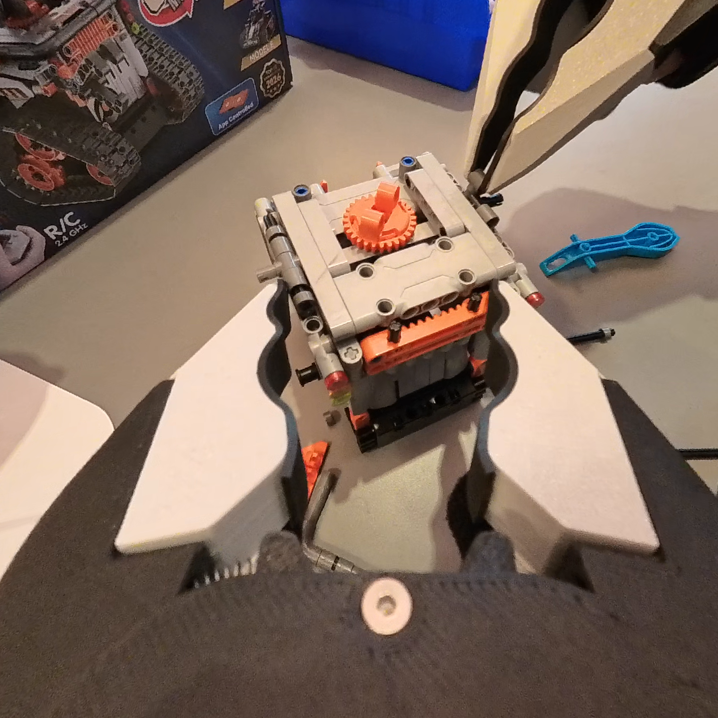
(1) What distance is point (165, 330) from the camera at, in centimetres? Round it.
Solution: Depth: 26 centimetres.
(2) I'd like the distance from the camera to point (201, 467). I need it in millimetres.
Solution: The depth is 75 millimetres.
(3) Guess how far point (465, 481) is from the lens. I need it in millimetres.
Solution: Estimated at 212 millimetres.
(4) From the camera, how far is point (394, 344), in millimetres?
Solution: Maybe 138 millimetres.
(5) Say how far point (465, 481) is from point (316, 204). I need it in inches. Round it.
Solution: Just about 6 inches.
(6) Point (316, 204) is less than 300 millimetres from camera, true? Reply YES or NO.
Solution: YES
